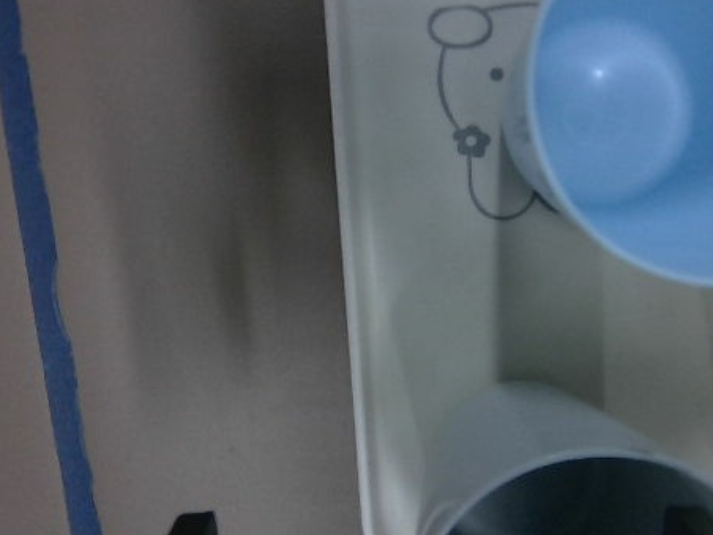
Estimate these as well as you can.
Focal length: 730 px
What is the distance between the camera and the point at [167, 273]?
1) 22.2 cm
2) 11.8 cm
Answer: 1
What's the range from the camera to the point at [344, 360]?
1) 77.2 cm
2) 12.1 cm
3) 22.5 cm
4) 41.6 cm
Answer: 3
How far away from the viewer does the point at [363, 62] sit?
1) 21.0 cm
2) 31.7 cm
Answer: 1
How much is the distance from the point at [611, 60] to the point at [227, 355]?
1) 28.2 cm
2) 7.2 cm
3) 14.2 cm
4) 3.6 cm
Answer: 3
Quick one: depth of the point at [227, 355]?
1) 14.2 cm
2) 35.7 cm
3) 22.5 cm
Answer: 3
